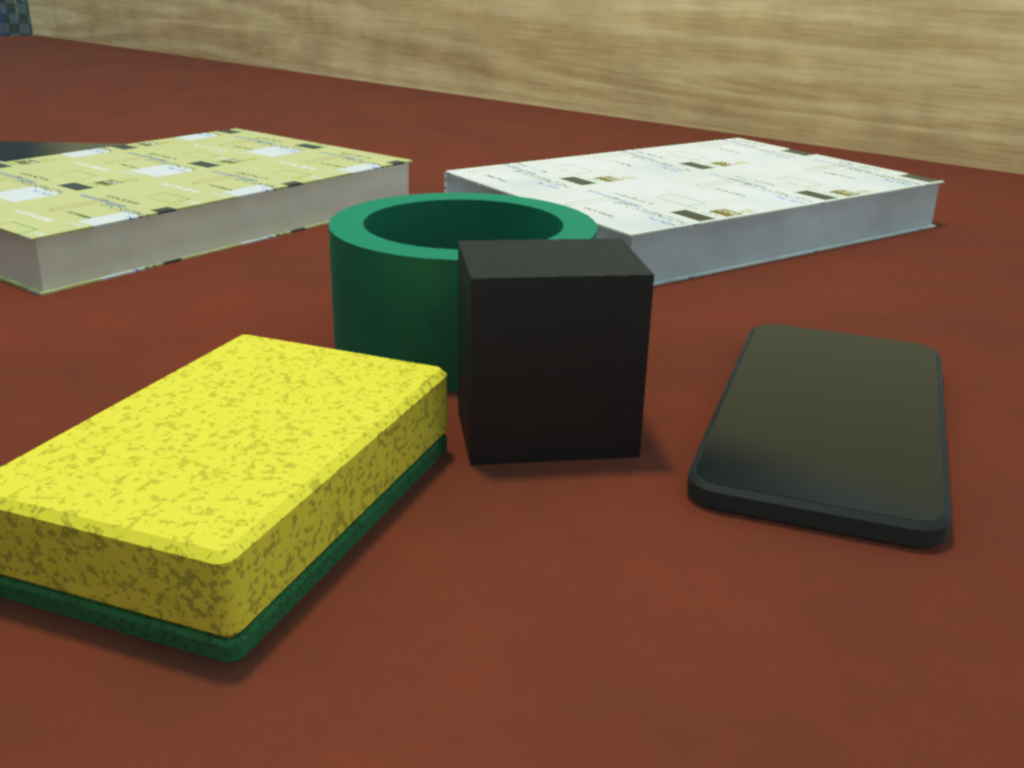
* **lens-to-phone @ [831, 437] distance:** 31.3 cm
* **the block @ [552, 349] compared to the sponge @ [217, 491], nearer:** The sponge
* **depth to the book @ [173, 202]:** 49.9 cm
* **depth reading for the spot at pixel [924, 455]:** 30.3 cm
